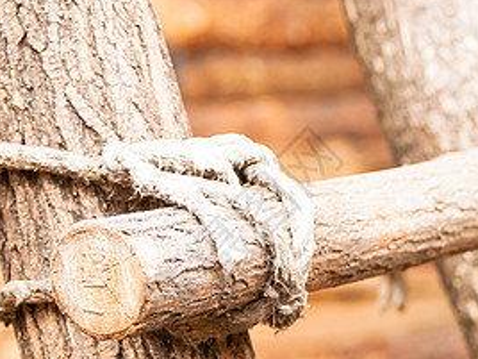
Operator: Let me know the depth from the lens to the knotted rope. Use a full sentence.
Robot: The camera depth at the knotted rope is 84.4 cm.
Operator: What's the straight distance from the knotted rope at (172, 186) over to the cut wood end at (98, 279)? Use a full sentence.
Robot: The straight-line distance between the knotted rope at (172, 186) and the cut wood end at (98, 279) is 8.3 cm.
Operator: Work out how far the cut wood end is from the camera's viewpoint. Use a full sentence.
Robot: The estimated depth of the cut wood end from the camera is 81.4 cm.
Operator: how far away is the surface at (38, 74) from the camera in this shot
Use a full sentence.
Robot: The surface at (38, 74) sits 89.6 cm from the camera.
